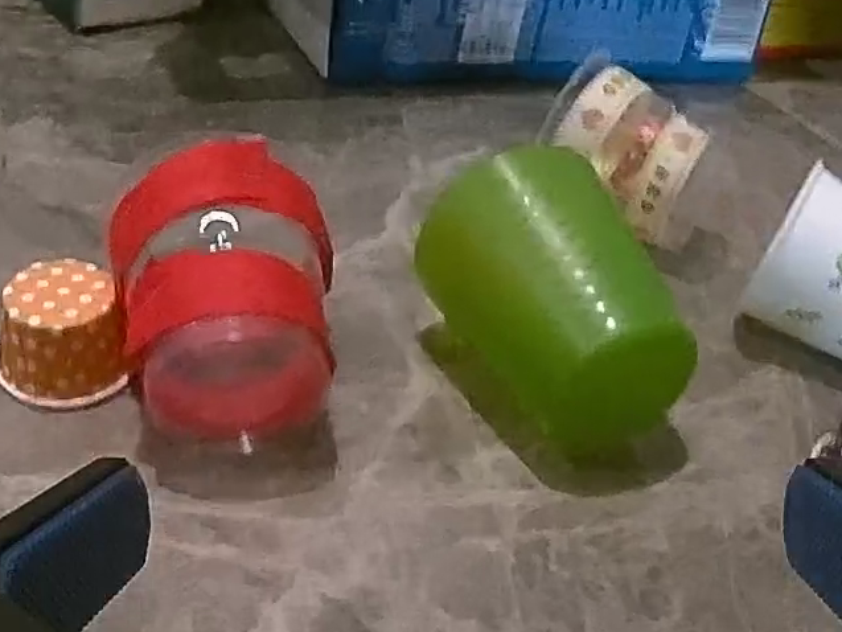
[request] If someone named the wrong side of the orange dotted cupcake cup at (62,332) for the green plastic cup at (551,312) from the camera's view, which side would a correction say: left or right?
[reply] Right.
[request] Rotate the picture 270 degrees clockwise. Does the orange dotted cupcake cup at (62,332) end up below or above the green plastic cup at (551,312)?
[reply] Below.
